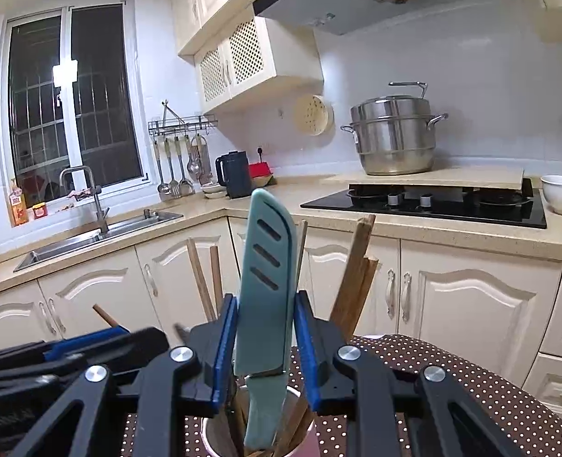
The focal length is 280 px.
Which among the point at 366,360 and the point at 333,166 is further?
the point at 333,166

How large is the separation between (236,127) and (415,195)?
4.658 feet

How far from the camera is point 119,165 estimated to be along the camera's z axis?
1.47 metres

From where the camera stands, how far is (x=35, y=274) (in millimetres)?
724

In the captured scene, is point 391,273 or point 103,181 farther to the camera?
point 103,181

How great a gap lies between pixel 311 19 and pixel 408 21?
41.1cm

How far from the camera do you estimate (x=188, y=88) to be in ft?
5.22

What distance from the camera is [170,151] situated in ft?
5.15

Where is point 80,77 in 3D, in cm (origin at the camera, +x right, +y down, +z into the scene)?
(-118.9, -91.5, 121.3)

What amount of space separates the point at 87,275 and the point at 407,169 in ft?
3.82

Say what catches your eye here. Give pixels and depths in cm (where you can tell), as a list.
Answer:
- black hob (424, 204): 65.5 cm
- sink (97, 239)
- teal sheathed knife (266, 285): 11.5 cm

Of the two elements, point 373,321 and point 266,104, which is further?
point 266,104

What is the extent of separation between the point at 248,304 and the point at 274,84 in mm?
1355

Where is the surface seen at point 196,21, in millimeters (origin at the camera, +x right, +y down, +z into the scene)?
(-450, -1151, 1224)

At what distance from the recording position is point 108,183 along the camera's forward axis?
144.8 centimetres

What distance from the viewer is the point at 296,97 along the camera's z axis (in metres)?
1.44

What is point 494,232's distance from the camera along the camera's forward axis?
17.77 inches

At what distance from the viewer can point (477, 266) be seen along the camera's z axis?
489mm
